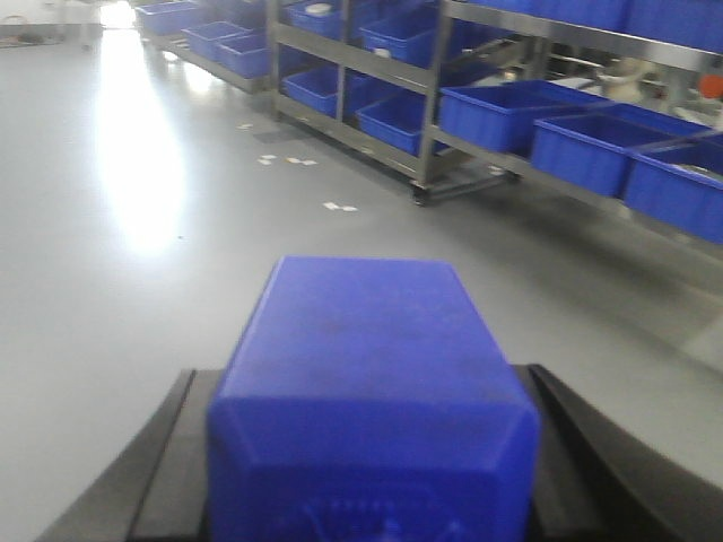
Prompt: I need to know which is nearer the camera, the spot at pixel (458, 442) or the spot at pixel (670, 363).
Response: spot at pixel (458, 442)

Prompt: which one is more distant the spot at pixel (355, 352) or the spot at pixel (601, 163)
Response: spot at pixel (601, 163)

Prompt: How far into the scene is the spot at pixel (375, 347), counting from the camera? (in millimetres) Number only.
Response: 92

